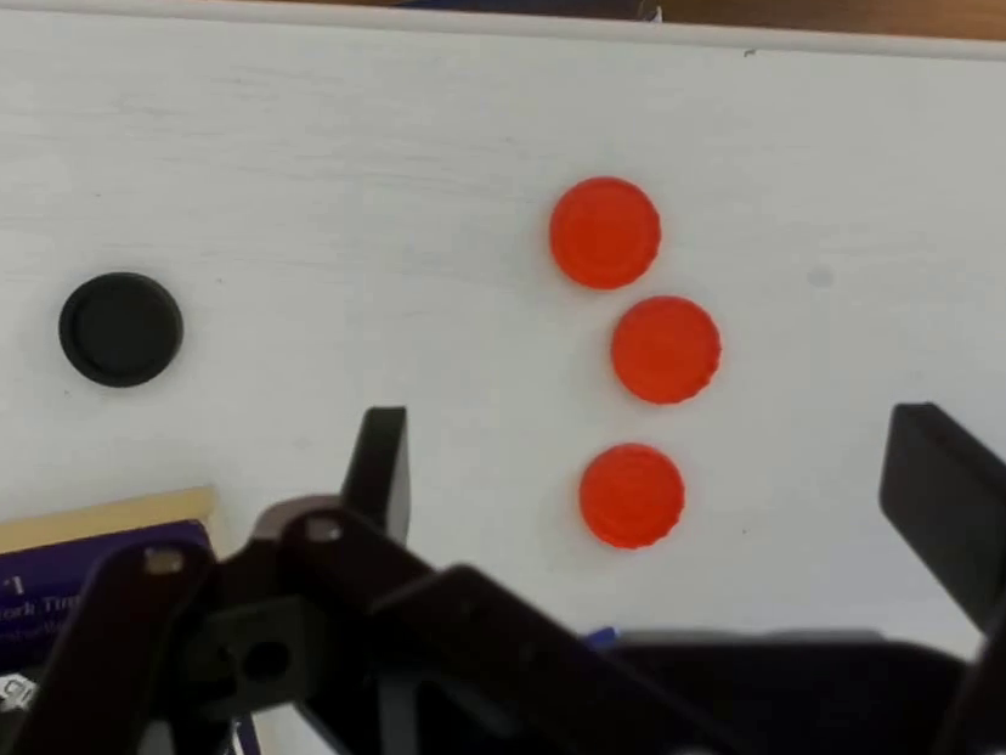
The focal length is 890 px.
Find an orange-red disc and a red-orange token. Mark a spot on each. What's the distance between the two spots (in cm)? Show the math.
Orange-red disc: at (666, 347), depth ≈ 26.2 cm
Red-orange token: at (606, 231), depth ≈ 25.5 cm
Difference in the image plane ≈ 3.8 cm
Depth difference = 26.2 - 25.5 = 0.7 cm
Distance = √(difference in the image plane² + depth difference²) = √(3.8² + 0.7²) = 3.9 cm
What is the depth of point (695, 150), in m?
0.26
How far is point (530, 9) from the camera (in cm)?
63.1
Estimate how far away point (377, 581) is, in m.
0.10
